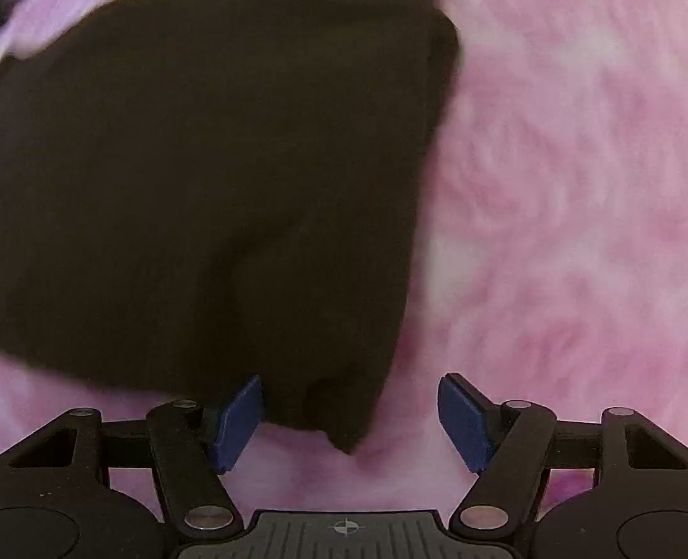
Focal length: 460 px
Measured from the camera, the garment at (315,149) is 228 mm away.
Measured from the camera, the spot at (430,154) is 226 mm away.
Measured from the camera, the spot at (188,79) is 273 mm away.
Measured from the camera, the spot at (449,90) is 235 mm away.
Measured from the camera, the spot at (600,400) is 169 mm away.
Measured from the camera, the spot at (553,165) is 210 mm away.
